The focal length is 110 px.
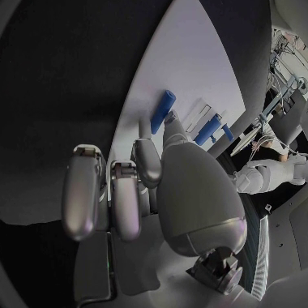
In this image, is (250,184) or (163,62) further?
(250,184)

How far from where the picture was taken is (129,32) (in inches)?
2.59

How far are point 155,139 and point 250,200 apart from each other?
2923mm

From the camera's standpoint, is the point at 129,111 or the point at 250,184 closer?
the point at 129,111

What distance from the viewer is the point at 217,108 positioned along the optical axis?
0.633 ft

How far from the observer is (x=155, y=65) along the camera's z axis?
0.091 meters

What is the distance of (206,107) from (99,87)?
0.148 metres

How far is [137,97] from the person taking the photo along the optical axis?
111mm

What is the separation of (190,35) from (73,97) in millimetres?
122

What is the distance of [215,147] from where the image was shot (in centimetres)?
45.8

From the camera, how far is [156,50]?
81 millimetres

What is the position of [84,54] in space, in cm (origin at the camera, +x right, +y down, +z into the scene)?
(-5.8, -6.3, 6.5)

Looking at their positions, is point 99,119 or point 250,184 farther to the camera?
point 250,184

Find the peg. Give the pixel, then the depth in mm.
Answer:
(163, 106), 121 mm

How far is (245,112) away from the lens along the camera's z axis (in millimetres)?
306

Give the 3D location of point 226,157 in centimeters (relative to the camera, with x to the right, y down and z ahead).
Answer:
(164.1, 7.7, 213.2)

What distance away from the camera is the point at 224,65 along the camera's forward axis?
11.8cm

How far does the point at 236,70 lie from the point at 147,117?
168 mm
